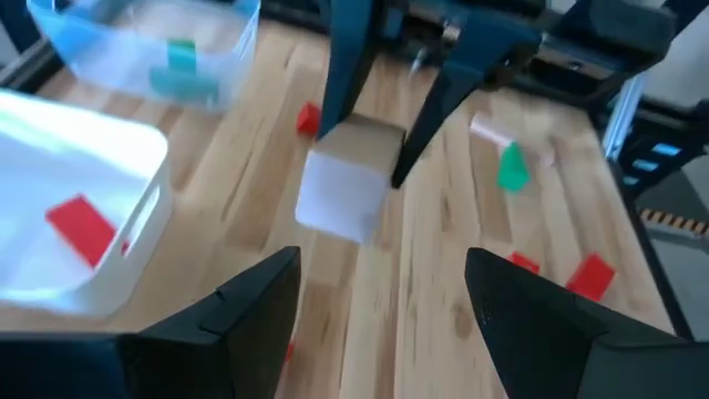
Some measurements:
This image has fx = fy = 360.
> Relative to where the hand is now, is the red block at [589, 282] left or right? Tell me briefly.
Right, I think.
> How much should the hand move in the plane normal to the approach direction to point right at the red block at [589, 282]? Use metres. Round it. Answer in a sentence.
Shift 0.24 metres to the right and 0.16 metres down.
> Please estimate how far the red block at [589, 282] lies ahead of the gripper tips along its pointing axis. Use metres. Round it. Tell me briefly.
0.24 metres along the approach axis.
